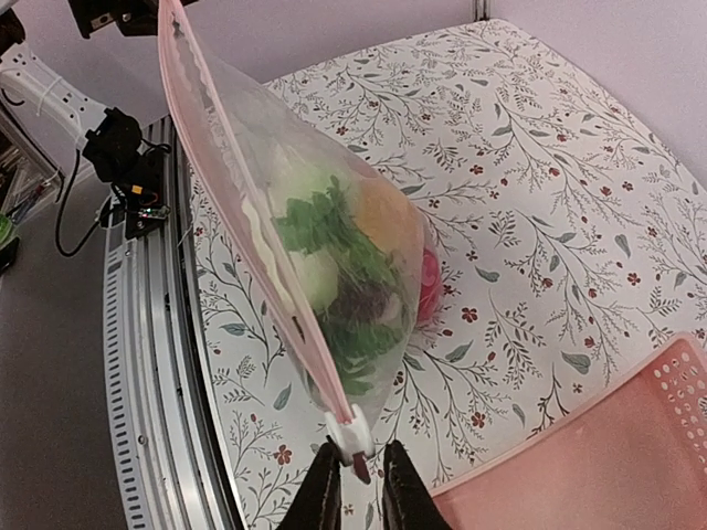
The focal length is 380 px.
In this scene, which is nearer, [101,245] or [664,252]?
[664,252]

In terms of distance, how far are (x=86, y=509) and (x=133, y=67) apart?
0.734m

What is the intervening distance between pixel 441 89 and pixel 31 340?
2.591 ft

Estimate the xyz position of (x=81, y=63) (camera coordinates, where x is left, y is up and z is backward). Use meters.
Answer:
(0.521, 0.379, -0.514)

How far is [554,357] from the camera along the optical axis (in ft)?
1.057

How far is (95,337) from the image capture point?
1.403 feet

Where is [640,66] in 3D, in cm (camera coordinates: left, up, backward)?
(-44.3, 30.4, -41.2)

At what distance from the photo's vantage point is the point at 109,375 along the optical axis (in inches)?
15.51

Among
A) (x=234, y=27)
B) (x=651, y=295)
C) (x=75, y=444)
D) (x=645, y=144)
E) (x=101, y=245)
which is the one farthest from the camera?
(x=234, y=27)

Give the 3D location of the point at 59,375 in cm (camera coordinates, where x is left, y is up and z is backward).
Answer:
(42.4, -16.2, -40.6)

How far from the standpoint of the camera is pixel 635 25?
1.239 feet

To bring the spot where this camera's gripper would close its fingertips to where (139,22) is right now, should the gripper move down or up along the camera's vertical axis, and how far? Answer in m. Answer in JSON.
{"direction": "up", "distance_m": 0.213}

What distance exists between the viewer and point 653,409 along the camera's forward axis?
0.880 feet

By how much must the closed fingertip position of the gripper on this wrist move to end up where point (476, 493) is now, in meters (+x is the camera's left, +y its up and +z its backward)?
(-0.104, -0.148, -0.180)

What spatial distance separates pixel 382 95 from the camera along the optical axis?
567mm

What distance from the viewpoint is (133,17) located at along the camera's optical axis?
0.186 metres

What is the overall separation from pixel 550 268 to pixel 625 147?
0.264m

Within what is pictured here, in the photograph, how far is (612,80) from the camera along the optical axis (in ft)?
1.586

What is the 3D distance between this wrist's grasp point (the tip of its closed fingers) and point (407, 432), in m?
0.248

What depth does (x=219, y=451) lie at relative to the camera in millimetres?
331

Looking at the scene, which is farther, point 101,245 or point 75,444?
point 101,245

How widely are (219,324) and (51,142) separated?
0.604m

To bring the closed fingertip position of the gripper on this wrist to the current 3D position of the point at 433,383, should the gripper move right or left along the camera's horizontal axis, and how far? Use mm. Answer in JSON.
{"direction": "right", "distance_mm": 72}

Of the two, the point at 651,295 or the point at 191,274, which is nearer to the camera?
the point at 651,295

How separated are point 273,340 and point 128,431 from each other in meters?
0.213

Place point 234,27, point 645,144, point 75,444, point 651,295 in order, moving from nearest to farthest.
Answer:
point 651,295, point 75,444, point 645,144, point 234,27
